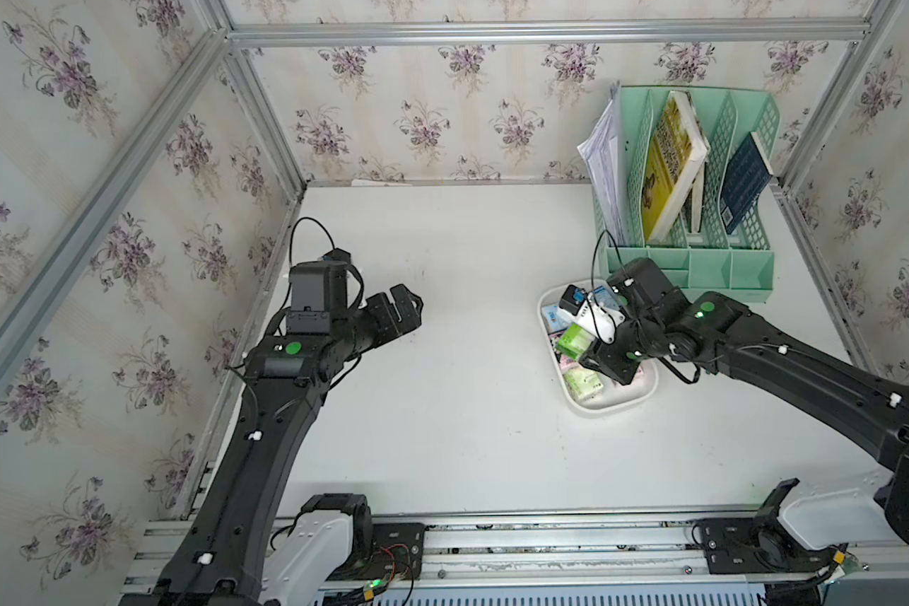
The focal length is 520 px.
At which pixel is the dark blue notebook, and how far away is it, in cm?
(748, 174), 106.1 cm
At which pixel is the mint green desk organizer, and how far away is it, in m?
(702, 245), 1.122 m
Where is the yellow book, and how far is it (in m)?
(678, 148), 0.961 m
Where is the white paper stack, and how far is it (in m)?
(601, 148), 0.879 m
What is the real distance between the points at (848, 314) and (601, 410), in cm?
60.5
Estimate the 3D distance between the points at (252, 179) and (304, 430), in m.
0.752
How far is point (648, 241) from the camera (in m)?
1.099
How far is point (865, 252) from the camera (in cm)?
102.9
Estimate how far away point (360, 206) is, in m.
1.247
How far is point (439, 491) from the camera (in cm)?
97.5
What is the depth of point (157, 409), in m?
0.811
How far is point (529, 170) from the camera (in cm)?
124.4
